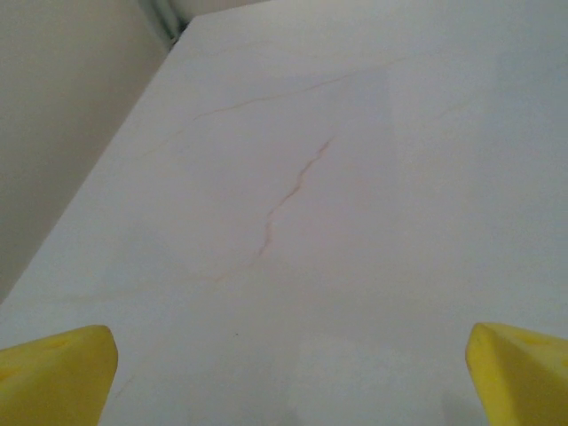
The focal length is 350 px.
### What's the distance from my viewpoint to the surface at (221, 232) in cm?
21 cm

### how much further back is the surface at (172, 18) compared to the surface at (398, 229)
Measure in cm.
27 cm

### What is the distance between the camera and the surface at (408, 296) in cm?
16 cm

### Not the pixel distance, the real one: how far is the surface at (172, 18) from the surface at (95, 33) in cm?
12 cm

### How far does the camera sit from the surface at (95, 33) in cm?
37 cm

### Check whether the distance from the camera to the surface at (274, 111) exceeds 50 cm. Write 1 for yes and 0 for no.
0

### how far away is the surface at (311, 58) from the camera in this shot
Measure in cm.
29 cm

